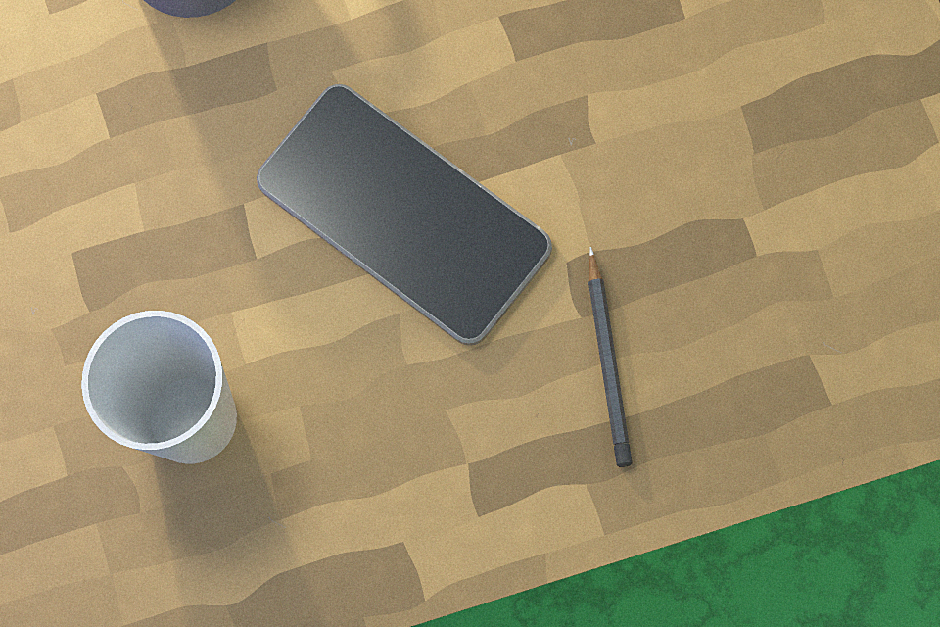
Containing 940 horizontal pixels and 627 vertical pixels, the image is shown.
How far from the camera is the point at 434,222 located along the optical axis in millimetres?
1161

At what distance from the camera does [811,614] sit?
1.79 metres

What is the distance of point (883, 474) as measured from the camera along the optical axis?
112.0 centimetres

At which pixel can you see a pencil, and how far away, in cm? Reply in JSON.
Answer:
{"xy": [609, 364], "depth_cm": 113.7}

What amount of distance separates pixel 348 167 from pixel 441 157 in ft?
0.16

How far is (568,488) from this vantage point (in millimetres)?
1130

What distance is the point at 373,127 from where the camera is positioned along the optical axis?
1176 millimetres

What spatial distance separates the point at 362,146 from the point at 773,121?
21.8cm

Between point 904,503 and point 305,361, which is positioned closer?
point 305,361

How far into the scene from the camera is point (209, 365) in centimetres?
111.7

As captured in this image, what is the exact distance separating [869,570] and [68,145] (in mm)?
861

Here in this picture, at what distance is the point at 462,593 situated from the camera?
3.680 feet

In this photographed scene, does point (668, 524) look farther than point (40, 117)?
No

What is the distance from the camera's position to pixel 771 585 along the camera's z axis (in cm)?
179.5

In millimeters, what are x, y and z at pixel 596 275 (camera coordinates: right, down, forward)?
(66, -20, 1149)

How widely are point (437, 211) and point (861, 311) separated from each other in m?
0.23

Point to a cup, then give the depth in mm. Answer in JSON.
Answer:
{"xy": [160, 388], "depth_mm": 1151}

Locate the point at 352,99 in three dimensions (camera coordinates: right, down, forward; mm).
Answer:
(-63, -115, 1181)

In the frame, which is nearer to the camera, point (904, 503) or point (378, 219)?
point (378, 219)
